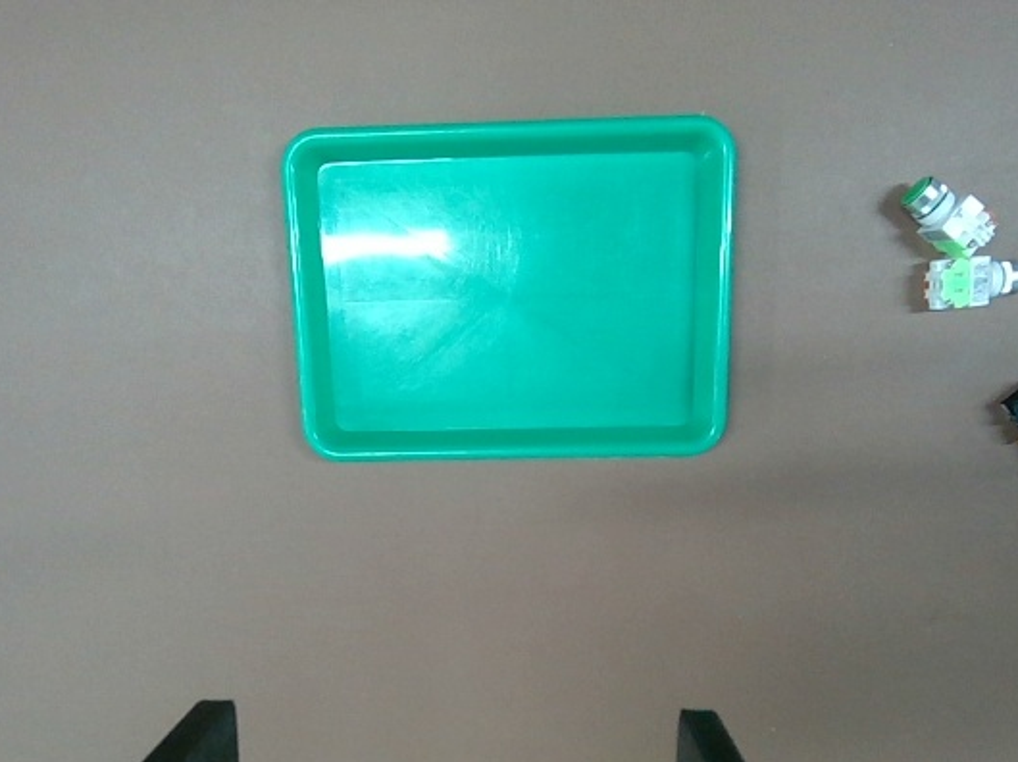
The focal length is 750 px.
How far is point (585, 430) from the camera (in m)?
0.614
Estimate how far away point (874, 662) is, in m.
0.661
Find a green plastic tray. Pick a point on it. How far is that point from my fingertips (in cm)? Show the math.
Where the fingertips would meet: at (459, 752), depth ≈ 16.4 cm
Green plastic tray: at (514, 283), depth ≈ 59.3 cm
Ahead = object depth - fingertip depth = 59.3 - 16.4 = 42.9 cm
Right of the fingertips ≈ 1.7 cm
Down from the fingertips ≈ -21.0 cm
Distance = sqrt(ahead^2 + right^2 + down^2) = sqrt(42.9^2 + 1.7^2 + (-21.0)^2) = 47.8 cm
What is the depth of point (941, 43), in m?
0.546
